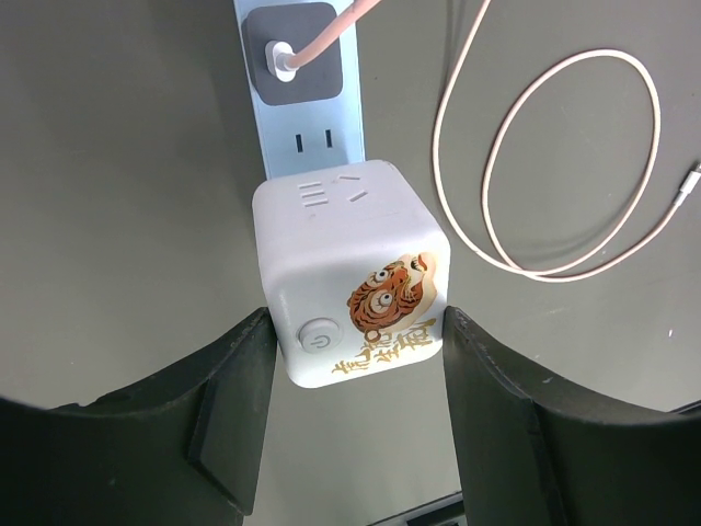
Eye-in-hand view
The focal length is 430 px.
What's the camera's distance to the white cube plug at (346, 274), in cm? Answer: 12.2 centimetres
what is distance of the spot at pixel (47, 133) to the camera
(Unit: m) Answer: 0.174 metres
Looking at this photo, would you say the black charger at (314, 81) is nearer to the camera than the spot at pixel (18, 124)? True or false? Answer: True
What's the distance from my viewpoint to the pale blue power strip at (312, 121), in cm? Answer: 17.5 centimetres
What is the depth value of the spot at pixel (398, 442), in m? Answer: 0.335 metres
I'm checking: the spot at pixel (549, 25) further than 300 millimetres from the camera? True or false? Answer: False
